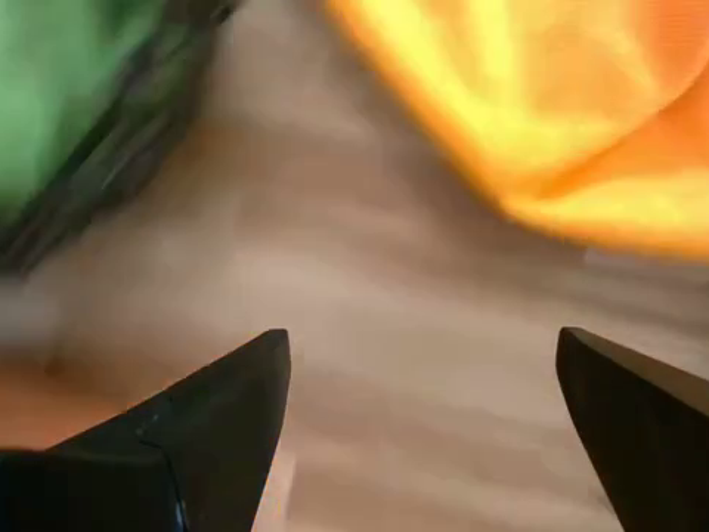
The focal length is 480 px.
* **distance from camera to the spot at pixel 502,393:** 9.0 in
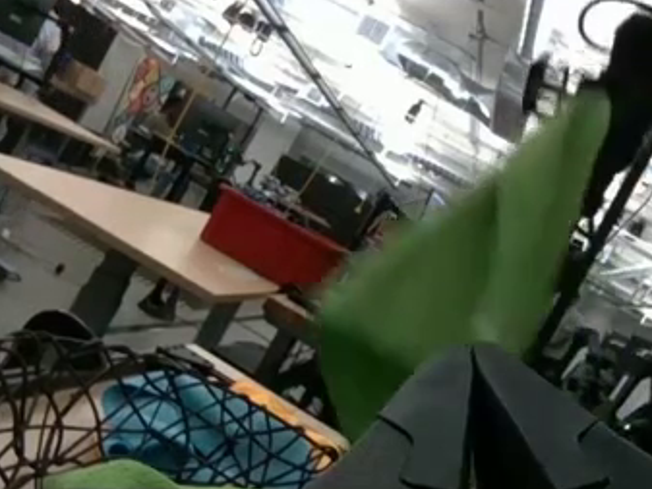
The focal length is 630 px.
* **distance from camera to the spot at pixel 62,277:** 164.7 in
